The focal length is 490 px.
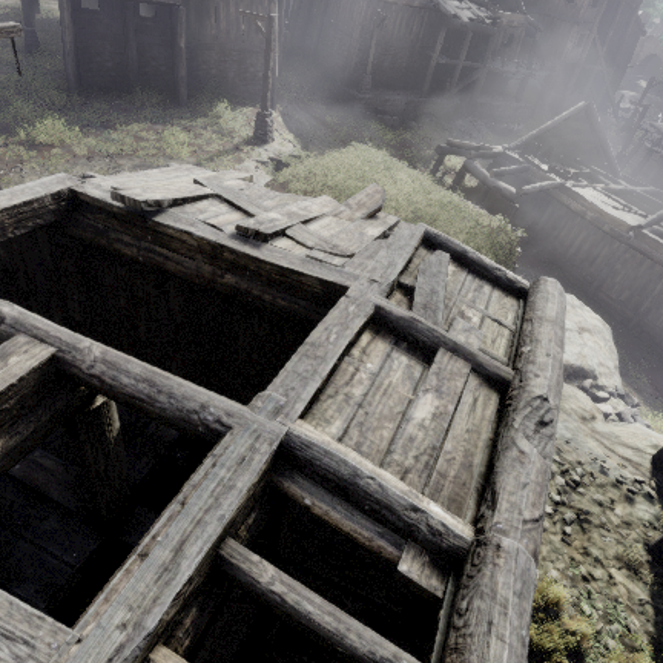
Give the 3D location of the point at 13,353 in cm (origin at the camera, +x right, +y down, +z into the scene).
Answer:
(-272, 19, 421)

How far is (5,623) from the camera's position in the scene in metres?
2.69

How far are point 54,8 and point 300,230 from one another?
40.7 meters

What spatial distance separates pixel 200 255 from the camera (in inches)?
254

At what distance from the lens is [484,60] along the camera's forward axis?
116ft

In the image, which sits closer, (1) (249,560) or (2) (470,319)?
(1) (249,560)

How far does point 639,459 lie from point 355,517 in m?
8.39

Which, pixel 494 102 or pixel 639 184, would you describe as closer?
pixel 639 184

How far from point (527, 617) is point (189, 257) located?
5.41 meters

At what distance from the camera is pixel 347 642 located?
3.29 meters

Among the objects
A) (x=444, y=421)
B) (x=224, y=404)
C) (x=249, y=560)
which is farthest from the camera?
(x=444, y=421)

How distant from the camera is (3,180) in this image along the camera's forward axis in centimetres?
1538

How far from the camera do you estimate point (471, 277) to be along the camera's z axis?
7130 millimetres

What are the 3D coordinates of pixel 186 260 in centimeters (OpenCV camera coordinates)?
(-193, -95, 657)

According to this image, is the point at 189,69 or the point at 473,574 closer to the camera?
the point at 473,574

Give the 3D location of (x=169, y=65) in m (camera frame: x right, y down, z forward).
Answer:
(-7.98, -13.13, 24.39)

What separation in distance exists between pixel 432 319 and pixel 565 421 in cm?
599

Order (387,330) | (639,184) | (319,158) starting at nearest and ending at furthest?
1. (387,330)
2. (319,158)
3. (639,184)

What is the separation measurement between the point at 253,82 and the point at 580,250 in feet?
62.1

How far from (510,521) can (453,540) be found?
18.6 inches

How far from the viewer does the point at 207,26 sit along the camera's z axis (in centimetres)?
2402

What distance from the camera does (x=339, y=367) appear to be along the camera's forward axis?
16.3 feet

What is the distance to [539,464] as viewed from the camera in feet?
14.3
